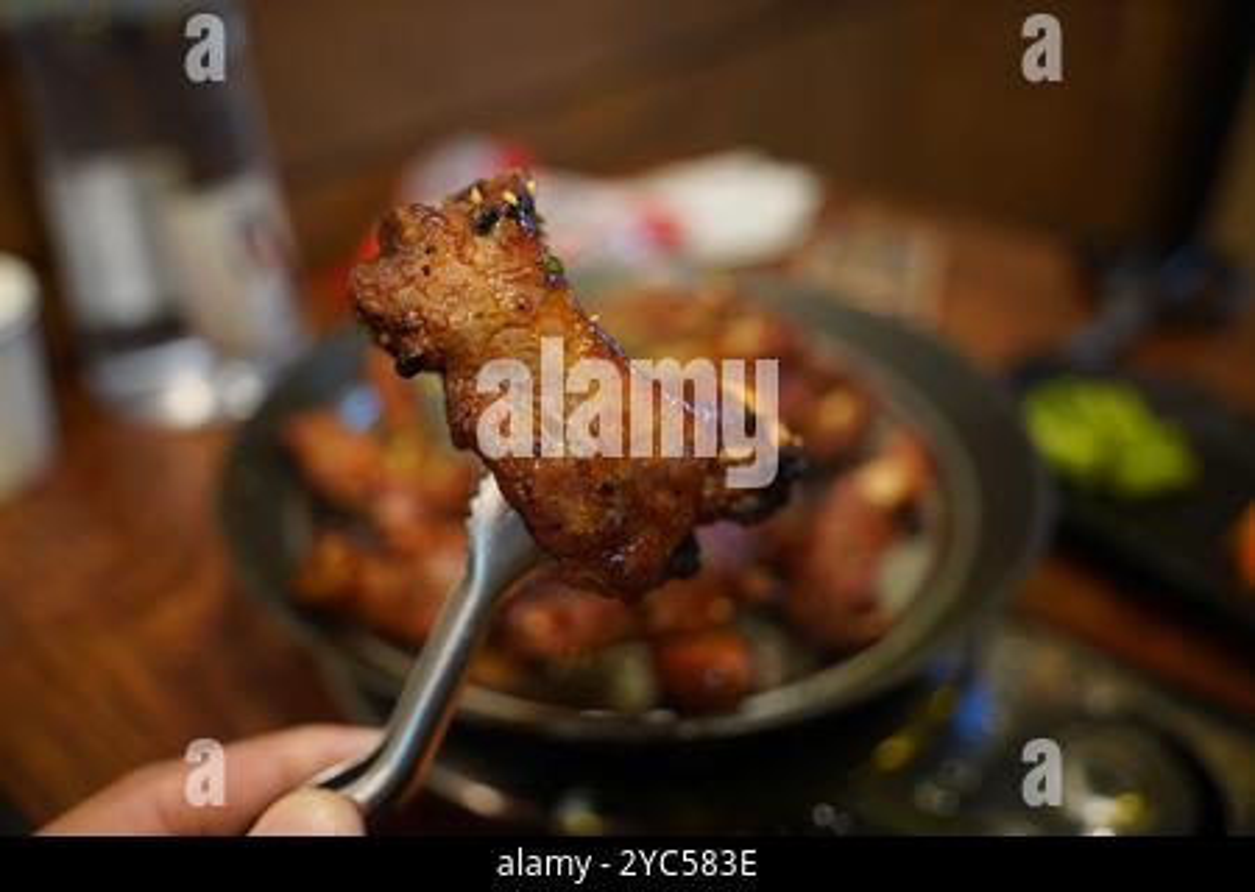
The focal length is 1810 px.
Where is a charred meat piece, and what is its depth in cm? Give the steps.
Location: (508, 310)
Edge pixels: (402, 210), (676, 572)
Size in pixels = √((676 - 402)² + (572 - 210)²) = 454 px
Real size ≈ 10.3 cm
Distance = focal length · real size / size in pixels = 1810 · 10.3 / 454 = 41.1 cm
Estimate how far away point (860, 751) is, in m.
0.58
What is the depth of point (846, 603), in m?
0.60
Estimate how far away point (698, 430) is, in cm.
41.6
